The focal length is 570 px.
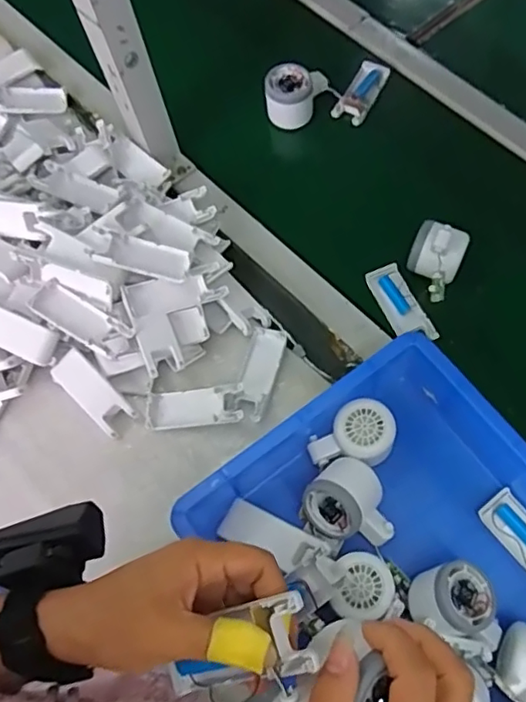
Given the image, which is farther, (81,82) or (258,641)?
(81,82)

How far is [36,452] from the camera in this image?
24.04 inches

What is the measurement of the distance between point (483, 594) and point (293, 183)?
0.57 metres

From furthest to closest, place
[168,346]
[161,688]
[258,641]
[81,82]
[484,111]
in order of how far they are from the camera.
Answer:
[81,82], [484,111], [168,346], [161,688], [258,641]

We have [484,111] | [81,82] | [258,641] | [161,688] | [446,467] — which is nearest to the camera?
[258,641]

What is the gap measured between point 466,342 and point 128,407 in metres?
0.51

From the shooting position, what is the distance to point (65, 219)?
648 mm

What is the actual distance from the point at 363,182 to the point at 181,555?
0.61 m

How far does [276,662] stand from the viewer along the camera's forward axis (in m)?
0.28

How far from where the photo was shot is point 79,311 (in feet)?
2.01

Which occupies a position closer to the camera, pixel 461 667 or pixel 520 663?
pixel 461 667

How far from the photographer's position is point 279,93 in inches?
29.22

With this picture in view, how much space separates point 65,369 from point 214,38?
57.8 centimetres

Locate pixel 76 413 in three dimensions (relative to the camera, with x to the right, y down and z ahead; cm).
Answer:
(-19.1, 6.9, 61.8)

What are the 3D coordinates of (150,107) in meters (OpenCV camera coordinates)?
(-0.121, -0.267, 0.683)

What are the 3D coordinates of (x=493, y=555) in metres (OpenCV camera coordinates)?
(0.218, 0.193, 0.505)

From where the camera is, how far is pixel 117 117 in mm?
801

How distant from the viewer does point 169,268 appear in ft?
2.05

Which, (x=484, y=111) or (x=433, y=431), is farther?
(x=484, y=111)

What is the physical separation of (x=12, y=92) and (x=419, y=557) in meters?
0.75

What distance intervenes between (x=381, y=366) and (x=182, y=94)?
615mm

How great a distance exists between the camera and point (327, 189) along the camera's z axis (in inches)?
31.26

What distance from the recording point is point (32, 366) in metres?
0.63
